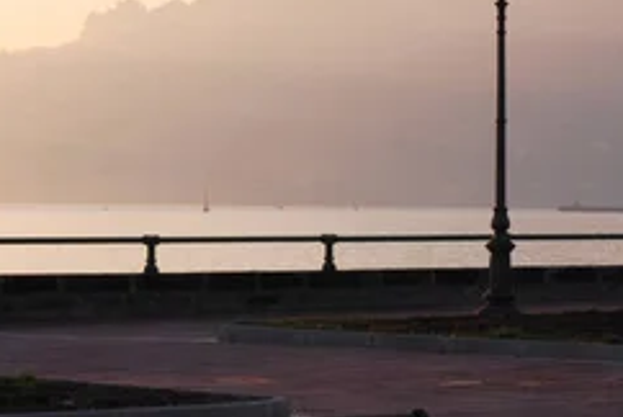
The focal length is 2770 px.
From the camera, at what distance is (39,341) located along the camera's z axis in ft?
116

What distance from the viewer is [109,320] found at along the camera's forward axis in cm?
4120

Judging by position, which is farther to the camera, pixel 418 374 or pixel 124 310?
pixel 124 310

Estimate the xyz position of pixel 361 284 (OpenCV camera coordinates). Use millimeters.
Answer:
(808, 1226, 44862)

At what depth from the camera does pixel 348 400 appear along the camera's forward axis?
83.0 ft

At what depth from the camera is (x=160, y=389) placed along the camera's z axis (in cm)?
2490

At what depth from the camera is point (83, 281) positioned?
4195 centimetres

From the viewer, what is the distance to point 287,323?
37.3m

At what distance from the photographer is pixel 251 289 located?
44.0 metres

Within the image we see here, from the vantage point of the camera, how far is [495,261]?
37.3m

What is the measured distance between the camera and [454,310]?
44.4 metres

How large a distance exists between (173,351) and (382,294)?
1235cm

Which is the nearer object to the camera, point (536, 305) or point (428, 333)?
point (428, 333)

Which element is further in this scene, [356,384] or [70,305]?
[70,305]

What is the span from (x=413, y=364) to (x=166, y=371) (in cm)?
302

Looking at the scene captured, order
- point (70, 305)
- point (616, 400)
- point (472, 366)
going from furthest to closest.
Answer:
point (70, 305)
point (472, 366)
point (616, 400)

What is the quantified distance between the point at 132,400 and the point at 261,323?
48.1 feet

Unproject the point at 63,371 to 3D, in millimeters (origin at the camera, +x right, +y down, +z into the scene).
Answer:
(-2590, 1706, 28831)

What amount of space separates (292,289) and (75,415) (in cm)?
2193

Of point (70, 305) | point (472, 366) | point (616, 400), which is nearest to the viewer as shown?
point (616, 400)

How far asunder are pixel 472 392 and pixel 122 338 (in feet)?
34.0

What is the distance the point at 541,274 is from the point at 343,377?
19.6m

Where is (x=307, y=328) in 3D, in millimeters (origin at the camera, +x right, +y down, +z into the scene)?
(-50, 1518, 35216)
